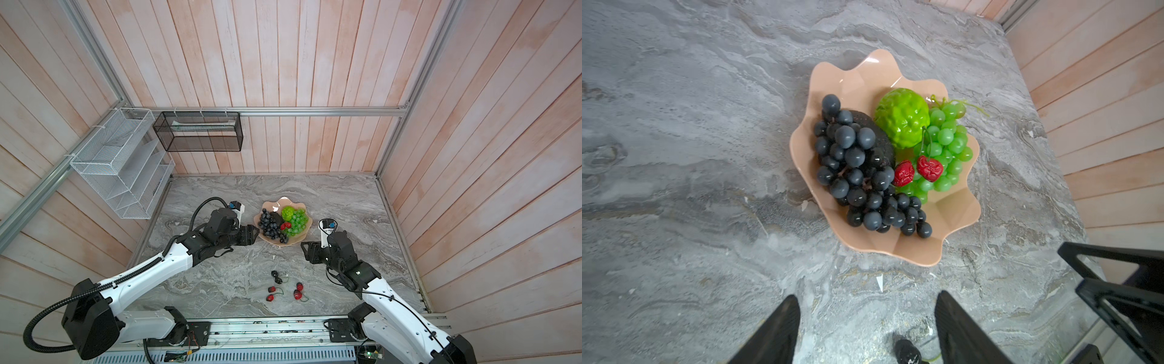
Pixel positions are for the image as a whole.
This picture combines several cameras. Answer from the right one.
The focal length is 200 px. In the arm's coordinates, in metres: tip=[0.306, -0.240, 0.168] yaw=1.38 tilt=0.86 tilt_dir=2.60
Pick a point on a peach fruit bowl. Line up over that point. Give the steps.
Peach fruit bowl: at (858, 79)
Spot straight below the gripper: (813, 279)
Error right in the picture ≈ 0.033 m
Error up in the picture ≈ 0.228 m
Picture right, in the arm's axes = (cos(yaw), sin(yaw)) = (cos(1.38), sin(1.38)) = (0.190, 0.982)
Picture up, in the arm's axes = (-sin(yaw), cos(yaw)) = (-0.982, 0.190)
Move = error right × picture right + error up × picture up = 0.033 × (0.190, 0.982) + 0.228 × (-0.982, 0.190) = (-0.218, 0.076) m
New position = tip + move = (0.306, -0.240) + (-0.218, 0.076) = (0.088, -0.164) m
Distance to move = √((-0.218)² + 0.076²) = 0.231 m
Lined up before moving (within 0.02 m)? 0.231 ≥ 0.02, so no
